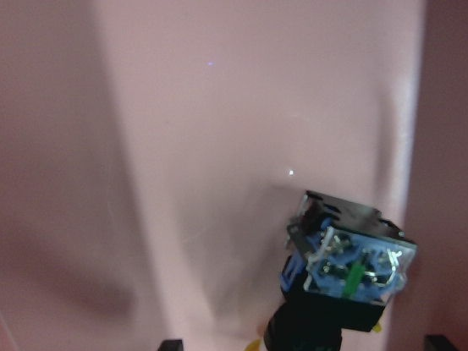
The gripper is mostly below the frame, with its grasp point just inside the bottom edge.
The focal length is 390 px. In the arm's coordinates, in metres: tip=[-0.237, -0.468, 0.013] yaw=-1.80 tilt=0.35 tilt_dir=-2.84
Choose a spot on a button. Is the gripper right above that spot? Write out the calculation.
Button: pixel (346, 283)
Spot straight below the gripper: (300, 345)
Offset right in the picture ~ 0.010 m
Offset up in the picture ~ 0.041 m
Picture right, in the arm's axes = (cos(yaw), sin(yaw)) = (cos(-1.80), sin(-1.80)) = (-0.227, -0.974)
Picture up, in the arm's axes = (-sin(yaw), cos(yaw)) = (0.974, -0.227)
Move = offset right * picture right + offset up * picture up = 0.010 * (-0.227, -0.974) + 0.041 * (0.974, -0.227) = (0.038, -0.019) m
Goal = tip + move = (-0.237, -0.468) + (0.038, -0.019) = (-0.199, -0.487) m
Length of the move = sqrt(0.038**2 + (-0.019)**2) = 0.042 m
Lined up (within 0.02 m)? 0.042 >= 0.02, so no
